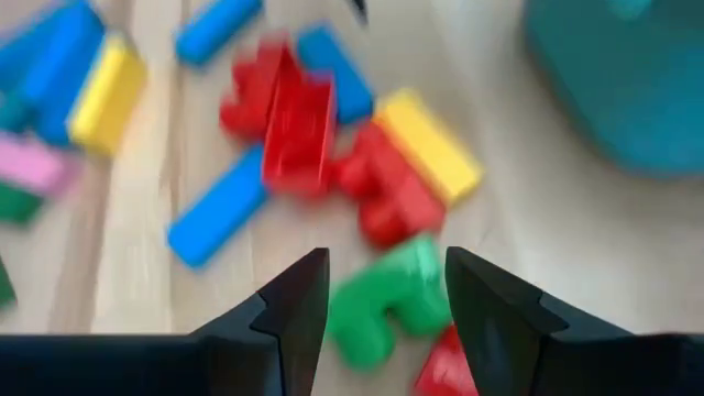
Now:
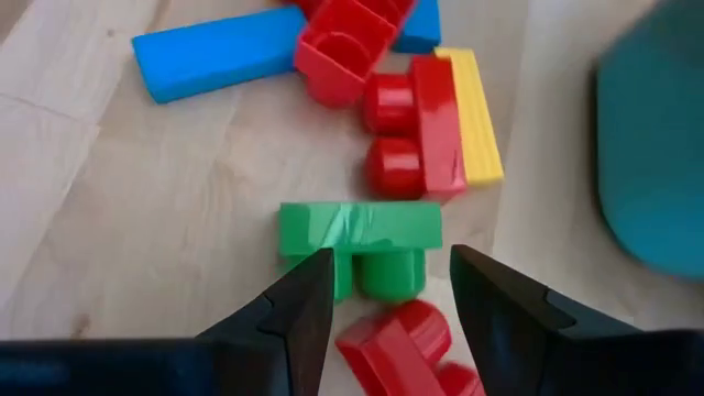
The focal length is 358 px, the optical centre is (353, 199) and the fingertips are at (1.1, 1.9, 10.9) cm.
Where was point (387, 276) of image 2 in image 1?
[419, 314]
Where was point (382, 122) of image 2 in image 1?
[353, 192]
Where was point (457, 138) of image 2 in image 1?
[420, 169]
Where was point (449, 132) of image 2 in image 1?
[409, 169]
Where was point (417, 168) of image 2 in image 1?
[398, 212]
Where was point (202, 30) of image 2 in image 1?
[204, 201]
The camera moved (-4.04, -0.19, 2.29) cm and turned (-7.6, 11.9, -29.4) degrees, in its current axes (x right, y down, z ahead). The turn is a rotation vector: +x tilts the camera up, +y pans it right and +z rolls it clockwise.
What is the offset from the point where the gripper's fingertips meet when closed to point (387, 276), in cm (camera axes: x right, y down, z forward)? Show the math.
Match in image 1: (419, 314)
Lens distortion: small
With the camera's turn undone = (419, 314) rotated by (7.6, -11.9, 29.4) degrees = (295, 264)
Shift in x = 295 − 387 = -92 px
Pixels from centre = 295 − 353 = -58 px
Depth = (focal length × move right − pixels from centre × move ahead) ÷ shift = (358 × (-4.04) − (-58) × 2.29) ÷ (-92) = (-1446.32 − (-132.82)) ÷ (-92) = -1313.5 ÷ (-92) = 14.3 cm
Right of the camera = (x − centre x) × depth ÷ focal length = (387 − 353) × 14.3 ÷ 358 = 1.4 cm
Down from the camera = (y − centre y) × depth ÷ focal length = (276 − 199) × 14.3 ÷ 358 = 3.1 cm
From the fingertips = (right, down, depth) − fingertips = (1.4, 3.1, 14.3) − (1.1, 1.9, 10.9) = (0.3, 1.2, 3.4) cm
Would closing now pinch that exact spot? no
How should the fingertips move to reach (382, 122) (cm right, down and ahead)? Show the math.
Match in image 1: (353, 192)
Lens distortion: small
With the camera's turn undone = (353, 192) rotated by (7.6, -11.9, 29.4) degrees = (296, 127)
Shift in x = 296 − 382 = -86 px
Pixels from centre = 296 − 353 = -57 px
Depth = (focal length × move right − pixels from centre × move ahead) ÷ shift = (358 × (-4.04) − (-57) × 2.29) ÷ (-86) = (-1446.32 − (-130.53)) ÷ (-86) = -1315.79 ÷ (-86) = 15.3 cm
Right of the camera = (x − centre x) × depth ÷ focal length = (382 − 353) × 15.3 ÷ 358 = 1.2 cm
Down from the camera = (y − centre y) × depth ÷ focal length = (122 − 199) × 15.3 ÷ 358 = -3.3 cm
From the fingertips = (right, down, depth) − fingertips = (1.2, -3.3, 15.3) − (1.1, 1.9, 10.9) = (0.1, -5.2, 4.4) cm
Would closing now pinch that exact spot? no
